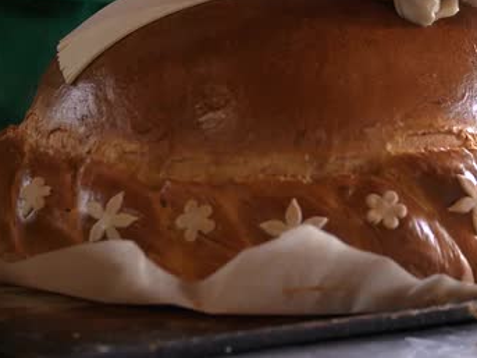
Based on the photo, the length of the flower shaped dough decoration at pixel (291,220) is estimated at 0.04 metres.
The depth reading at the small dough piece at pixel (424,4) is 1.31 metres.
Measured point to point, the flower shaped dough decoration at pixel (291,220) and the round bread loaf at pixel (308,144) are 0.05 metres apart.
